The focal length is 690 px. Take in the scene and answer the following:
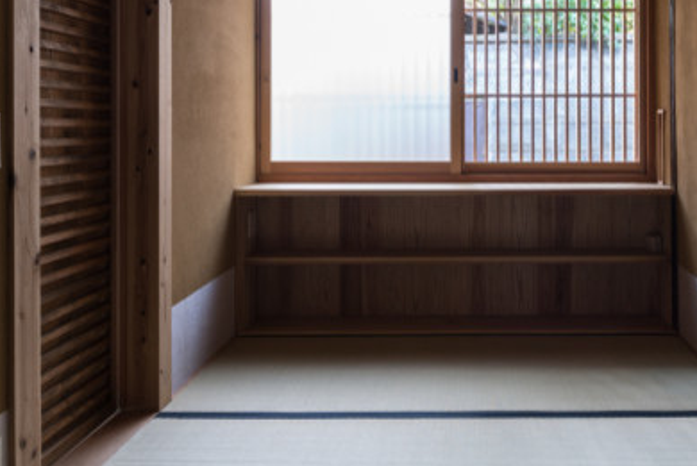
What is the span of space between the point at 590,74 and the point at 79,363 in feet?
10.4

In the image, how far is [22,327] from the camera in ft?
7.08

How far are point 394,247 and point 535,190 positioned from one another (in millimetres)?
1002

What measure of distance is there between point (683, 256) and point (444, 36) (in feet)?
6.46

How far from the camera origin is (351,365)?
368 centimetres

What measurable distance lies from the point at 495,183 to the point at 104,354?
7.52 feet

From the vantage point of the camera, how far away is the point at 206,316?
377cm

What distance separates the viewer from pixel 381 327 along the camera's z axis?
4.23 meters

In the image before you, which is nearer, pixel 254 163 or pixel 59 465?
pixel 59 465

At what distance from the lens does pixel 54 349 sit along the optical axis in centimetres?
272

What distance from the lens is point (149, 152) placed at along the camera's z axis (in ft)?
9.98

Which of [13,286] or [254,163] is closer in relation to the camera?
[13,286]

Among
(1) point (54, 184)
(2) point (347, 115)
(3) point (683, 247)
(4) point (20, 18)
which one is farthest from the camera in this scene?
(2) point (347, 115)

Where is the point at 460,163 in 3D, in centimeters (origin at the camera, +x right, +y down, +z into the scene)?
(72, -45, 428)

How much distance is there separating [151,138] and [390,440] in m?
1.56

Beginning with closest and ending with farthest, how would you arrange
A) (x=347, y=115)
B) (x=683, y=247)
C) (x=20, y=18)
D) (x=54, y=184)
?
(x=20, y=18) < (x=54, y=184) < (x=683, y=247) < (x=347, y=115)

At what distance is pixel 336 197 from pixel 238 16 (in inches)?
47.0

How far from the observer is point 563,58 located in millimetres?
4160

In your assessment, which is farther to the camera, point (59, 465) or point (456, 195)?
point (456, 195)

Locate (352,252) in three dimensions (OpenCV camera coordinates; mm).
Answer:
(62, 97, 4357)

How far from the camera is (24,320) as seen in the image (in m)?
2.16

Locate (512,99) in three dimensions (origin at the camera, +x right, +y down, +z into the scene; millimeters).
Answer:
(1062, -862, 4248)

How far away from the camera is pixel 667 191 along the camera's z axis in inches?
146
